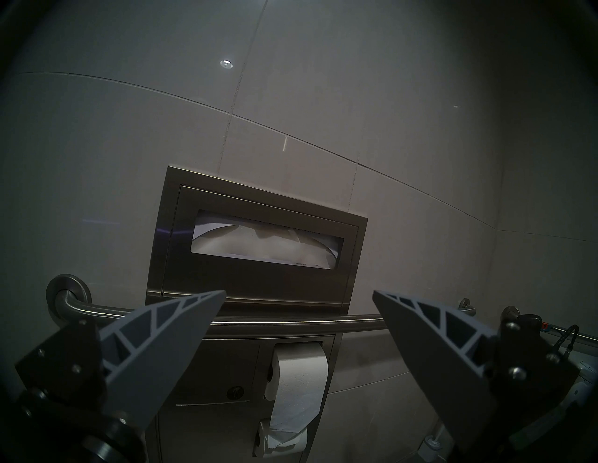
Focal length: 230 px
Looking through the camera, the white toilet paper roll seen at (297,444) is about 47 cm away.
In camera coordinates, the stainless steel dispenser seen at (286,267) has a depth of 47 cm.
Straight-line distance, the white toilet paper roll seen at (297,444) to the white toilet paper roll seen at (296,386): 20 cm.
